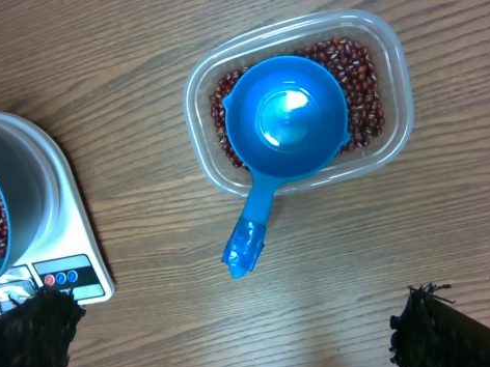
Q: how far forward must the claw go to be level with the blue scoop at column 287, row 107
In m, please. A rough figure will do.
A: 0.19
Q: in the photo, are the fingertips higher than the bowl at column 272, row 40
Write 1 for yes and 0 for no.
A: 0
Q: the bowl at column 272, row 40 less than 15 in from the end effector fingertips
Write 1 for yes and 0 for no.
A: 1
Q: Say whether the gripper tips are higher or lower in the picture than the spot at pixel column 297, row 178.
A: lower
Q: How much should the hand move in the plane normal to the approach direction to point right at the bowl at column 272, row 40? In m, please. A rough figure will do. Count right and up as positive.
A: 0.02, 0.07
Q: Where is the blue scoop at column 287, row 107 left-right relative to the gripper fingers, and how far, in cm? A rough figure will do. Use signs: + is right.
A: 3
